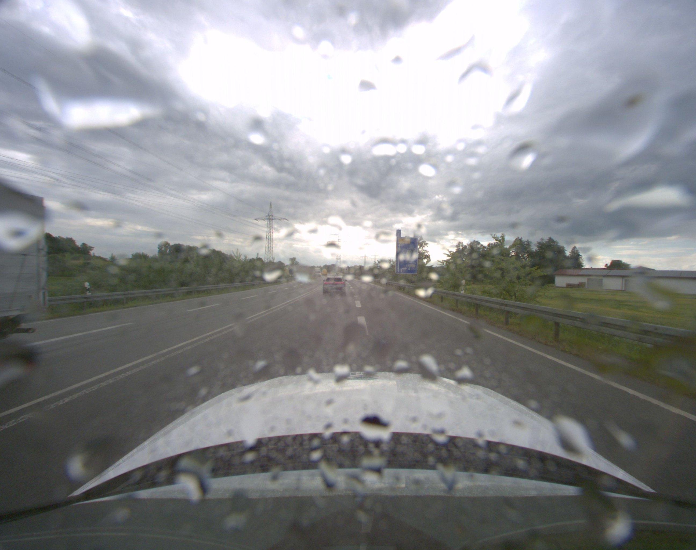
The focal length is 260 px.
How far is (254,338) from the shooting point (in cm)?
635

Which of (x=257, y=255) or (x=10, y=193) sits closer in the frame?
(x=10, y=193)

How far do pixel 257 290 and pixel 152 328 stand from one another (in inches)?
772

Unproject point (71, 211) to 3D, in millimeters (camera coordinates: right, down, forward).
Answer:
(-6811, -1478, 6309)

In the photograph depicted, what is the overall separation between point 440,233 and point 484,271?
566 inches

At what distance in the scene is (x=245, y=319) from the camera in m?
9.40

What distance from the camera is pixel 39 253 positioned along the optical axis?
221 inches

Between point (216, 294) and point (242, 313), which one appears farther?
point (216, 294)

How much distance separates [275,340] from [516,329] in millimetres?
6224

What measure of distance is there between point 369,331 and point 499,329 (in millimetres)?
3513

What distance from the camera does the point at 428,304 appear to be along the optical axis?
12932 mm

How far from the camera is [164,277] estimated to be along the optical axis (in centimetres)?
2309

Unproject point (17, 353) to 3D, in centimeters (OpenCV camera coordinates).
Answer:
(-686, 162, 533)

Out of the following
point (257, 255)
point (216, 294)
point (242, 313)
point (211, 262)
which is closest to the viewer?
point (242, 313)

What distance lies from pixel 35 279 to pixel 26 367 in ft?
7.16

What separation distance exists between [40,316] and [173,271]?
71.8ft

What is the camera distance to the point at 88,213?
6.60m

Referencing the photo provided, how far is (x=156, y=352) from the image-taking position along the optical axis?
5270mm

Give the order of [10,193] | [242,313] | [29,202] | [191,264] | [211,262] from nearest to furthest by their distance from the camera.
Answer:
[10,193]
[29,202]
[242,313]
[191,264]
[211,262]

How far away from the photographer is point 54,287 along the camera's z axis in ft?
19.4

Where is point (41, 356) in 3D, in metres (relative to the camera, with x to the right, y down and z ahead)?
(-6.18, 1.62, 5.16)

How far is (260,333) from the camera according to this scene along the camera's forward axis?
7074 mm
